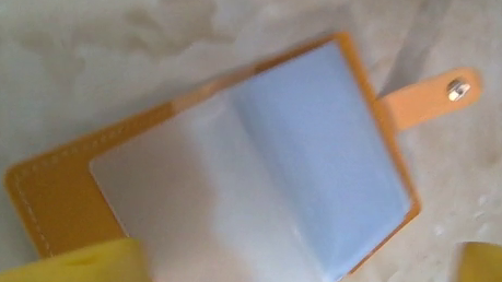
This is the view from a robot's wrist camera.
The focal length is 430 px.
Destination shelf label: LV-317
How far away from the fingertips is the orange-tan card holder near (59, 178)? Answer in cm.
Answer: ~8.8 cm
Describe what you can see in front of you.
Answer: An orange-tan holder with a pale, see-through-looking panel lies at an angle on a mottled beige-grey surface. A short strap with a round metal snap sticks out from its right side. Yellow gripper tips show at the bottom corners.
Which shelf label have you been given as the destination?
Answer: LV-317
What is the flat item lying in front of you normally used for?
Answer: It looks like a holder for keeping a card or badge protected.
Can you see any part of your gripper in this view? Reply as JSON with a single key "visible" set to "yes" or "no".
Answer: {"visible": "yes"}
